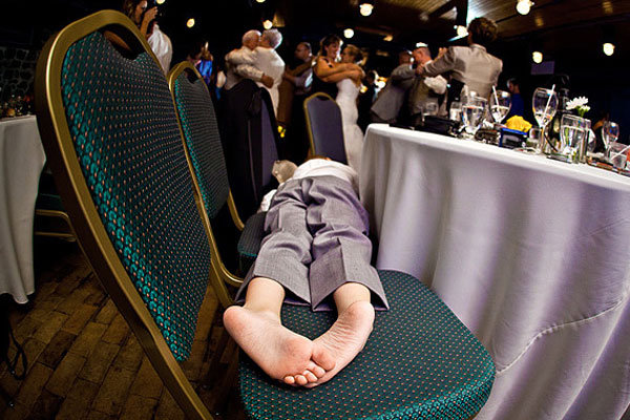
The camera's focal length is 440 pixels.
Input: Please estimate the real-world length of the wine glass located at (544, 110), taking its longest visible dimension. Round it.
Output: Around 19 cm, longest side.
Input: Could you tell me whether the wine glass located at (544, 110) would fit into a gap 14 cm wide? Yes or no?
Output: yes
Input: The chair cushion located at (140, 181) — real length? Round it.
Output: I make the chair cushion located at (140, 181) about 44 cm.
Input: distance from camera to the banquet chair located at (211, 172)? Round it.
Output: The camera is 110 cm from the banquet chair located at (211, 172).
